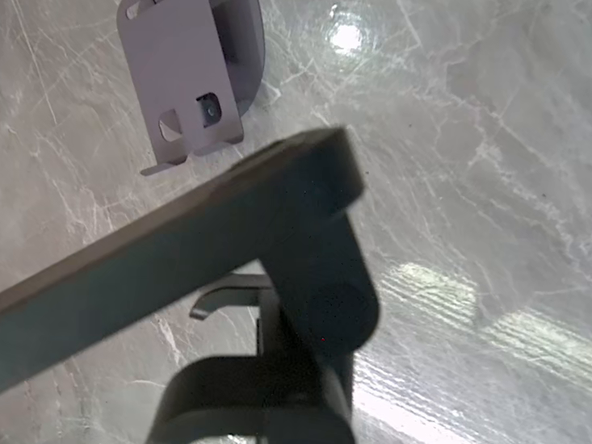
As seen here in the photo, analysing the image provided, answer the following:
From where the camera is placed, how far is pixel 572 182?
8.59 inches

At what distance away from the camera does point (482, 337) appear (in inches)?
9.48

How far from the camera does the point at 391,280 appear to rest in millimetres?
258

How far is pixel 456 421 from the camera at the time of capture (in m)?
0.251

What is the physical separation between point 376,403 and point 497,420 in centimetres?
5.7

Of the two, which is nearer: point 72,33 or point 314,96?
point 314,96

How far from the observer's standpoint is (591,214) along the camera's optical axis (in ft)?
0.710

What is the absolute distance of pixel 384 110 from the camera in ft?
0.824

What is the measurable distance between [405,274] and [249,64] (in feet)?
0.403

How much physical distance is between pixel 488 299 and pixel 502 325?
1.2cm

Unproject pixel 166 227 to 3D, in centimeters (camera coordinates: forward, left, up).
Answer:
(6.6, 1.6, -0.1)

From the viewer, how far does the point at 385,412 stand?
0.268 m

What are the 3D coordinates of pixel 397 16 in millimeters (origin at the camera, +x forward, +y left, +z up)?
(244, -42, 79)

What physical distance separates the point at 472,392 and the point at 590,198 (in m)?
0.091

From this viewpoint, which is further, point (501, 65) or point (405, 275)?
point (405, 275)

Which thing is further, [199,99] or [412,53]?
[199,99]

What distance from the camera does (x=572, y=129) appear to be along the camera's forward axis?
0.217m

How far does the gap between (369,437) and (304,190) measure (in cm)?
23.6

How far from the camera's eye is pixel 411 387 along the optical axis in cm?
26.0

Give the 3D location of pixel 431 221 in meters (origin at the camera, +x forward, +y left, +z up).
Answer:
(0.246, -0.059, -0.001)

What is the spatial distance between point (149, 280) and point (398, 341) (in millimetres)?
210

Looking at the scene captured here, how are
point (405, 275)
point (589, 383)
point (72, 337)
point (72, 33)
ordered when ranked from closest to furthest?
1. point (72, 337)
2. point (589, 383)
3. point (405, 275)
4. point (72, 33)

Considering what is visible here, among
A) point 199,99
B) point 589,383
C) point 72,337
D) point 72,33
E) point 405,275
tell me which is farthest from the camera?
point 72,33
